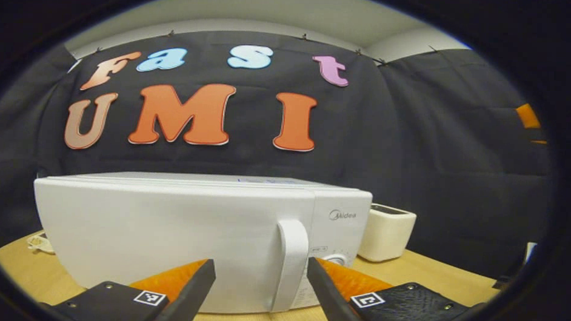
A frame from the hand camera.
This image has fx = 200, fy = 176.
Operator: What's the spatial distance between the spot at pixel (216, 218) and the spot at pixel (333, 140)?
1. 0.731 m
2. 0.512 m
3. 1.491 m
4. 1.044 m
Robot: 1.
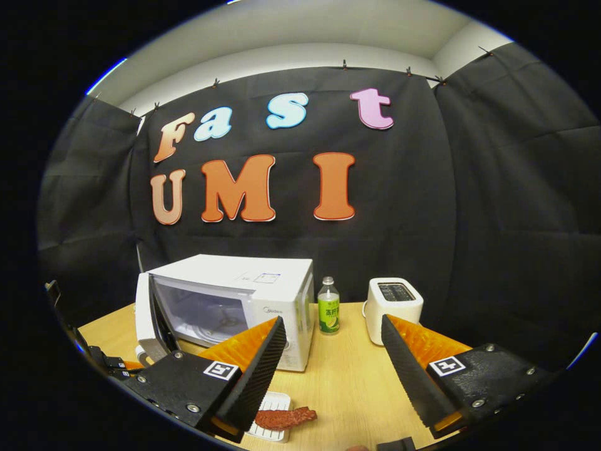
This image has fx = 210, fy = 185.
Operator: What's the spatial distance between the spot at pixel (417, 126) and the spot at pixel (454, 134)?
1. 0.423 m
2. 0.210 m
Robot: 2.
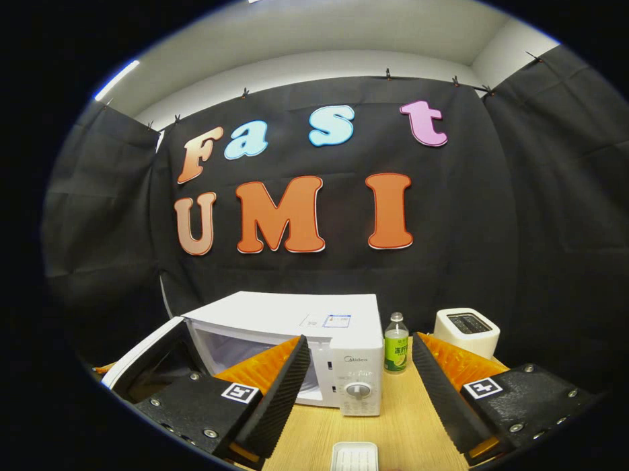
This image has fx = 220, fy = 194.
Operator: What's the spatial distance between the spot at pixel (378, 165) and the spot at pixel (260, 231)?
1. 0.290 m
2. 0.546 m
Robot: 2.
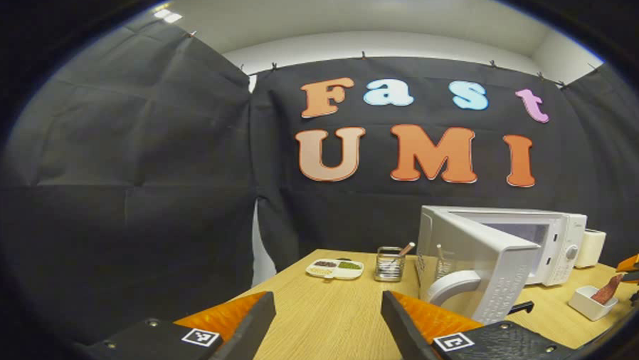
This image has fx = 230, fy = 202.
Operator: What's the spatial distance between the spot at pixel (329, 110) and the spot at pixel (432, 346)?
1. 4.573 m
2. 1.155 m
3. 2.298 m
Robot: 2.
